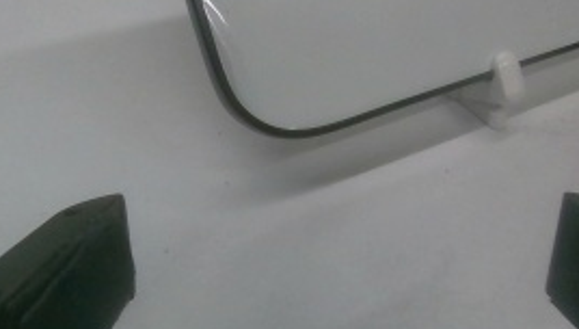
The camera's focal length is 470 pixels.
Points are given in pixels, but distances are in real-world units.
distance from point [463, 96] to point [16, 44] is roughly 253 mm
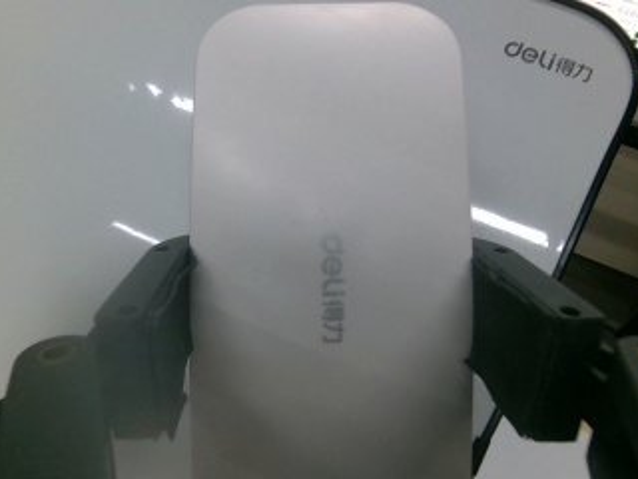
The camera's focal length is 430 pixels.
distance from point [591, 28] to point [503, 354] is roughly 135 mm
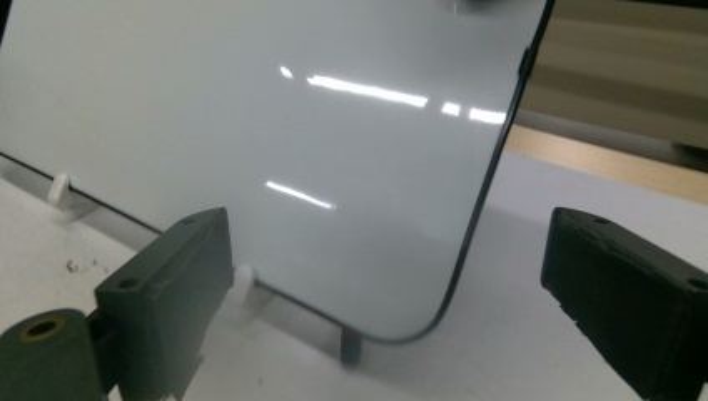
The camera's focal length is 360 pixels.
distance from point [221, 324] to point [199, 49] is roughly 167 mm
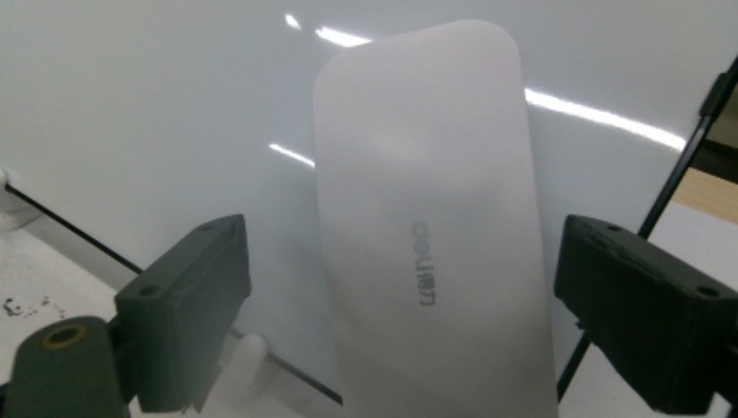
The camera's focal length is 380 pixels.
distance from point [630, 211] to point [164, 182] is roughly 179 mm
